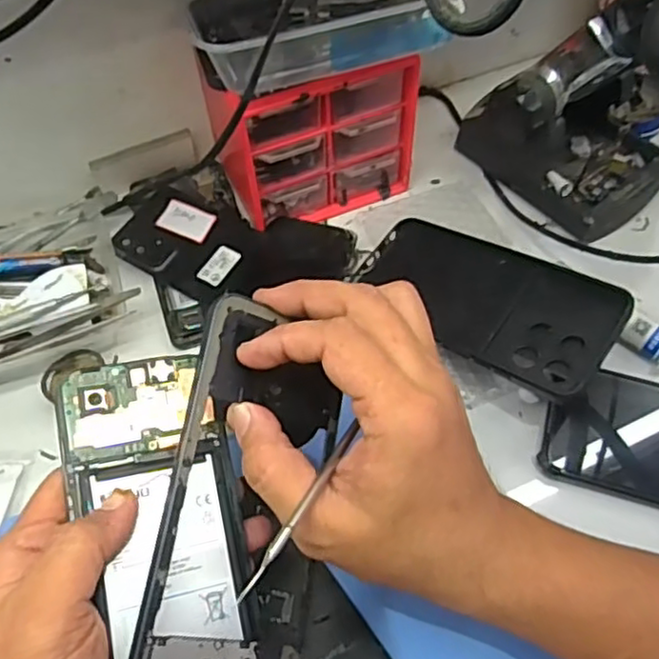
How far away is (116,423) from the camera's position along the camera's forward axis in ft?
1.01

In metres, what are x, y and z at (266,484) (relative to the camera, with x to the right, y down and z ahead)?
(-0.026, 0.064, 0.276)

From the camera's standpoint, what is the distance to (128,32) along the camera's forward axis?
0.43 meters

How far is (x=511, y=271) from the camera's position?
429 mm

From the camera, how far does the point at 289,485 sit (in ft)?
0.90

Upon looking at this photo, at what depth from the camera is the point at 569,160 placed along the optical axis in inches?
20.32

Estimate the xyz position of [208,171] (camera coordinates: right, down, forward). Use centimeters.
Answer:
(-9.5, -12.4, 52.5)

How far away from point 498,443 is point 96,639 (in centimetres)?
25.3

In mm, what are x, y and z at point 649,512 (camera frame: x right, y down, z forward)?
(185, 106, 387)

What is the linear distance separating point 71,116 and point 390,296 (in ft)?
0.96

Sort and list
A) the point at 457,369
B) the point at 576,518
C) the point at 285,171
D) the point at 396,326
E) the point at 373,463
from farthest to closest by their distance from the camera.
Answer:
the point at 285,171 > the point at 457,369 > the point at 576,518 > the point at 396,326 > the point at 373,463

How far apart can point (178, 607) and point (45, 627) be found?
0.07m

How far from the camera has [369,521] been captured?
266 millimetres

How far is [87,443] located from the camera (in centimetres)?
30.2

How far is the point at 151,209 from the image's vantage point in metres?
0.50

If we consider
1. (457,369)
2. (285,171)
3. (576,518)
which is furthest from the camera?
(285,171)

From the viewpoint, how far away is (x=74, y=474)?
297mm

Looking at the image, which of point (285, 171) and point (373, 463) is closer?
point (373, 463)

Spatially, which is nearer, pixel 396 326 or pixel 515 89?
pixel 396 326

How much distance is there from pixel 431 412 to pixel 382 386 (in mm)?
22

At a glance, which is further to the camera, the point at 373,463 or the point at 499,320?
the point at 499,320

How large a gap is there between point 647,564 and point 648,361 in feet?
0.55

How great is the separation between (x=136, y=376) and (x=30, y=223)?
0.25 meters
